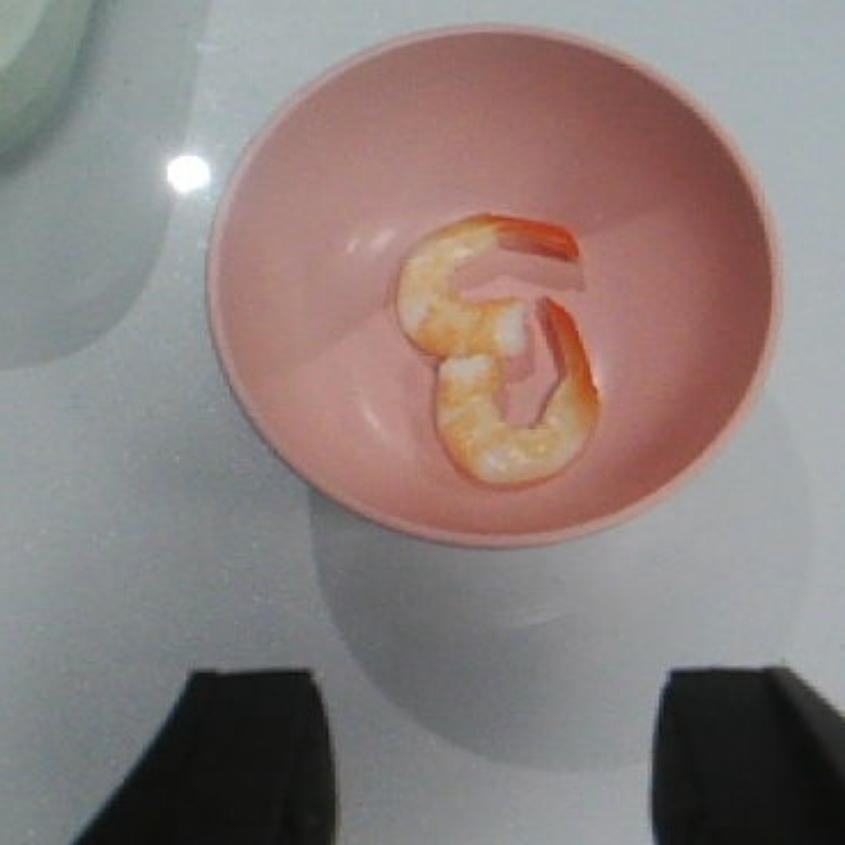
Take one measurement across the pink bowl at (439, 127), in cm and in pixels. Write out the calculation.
Actual size ≈ 13.5 cm
Edge pixels: (210, 287), (777, 287)
Size in the image = 777 - 210 = 567 px
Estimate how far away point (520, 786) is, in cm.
28.9
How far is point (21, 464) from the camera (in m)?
0.312
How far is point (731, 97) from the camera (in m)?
0.355
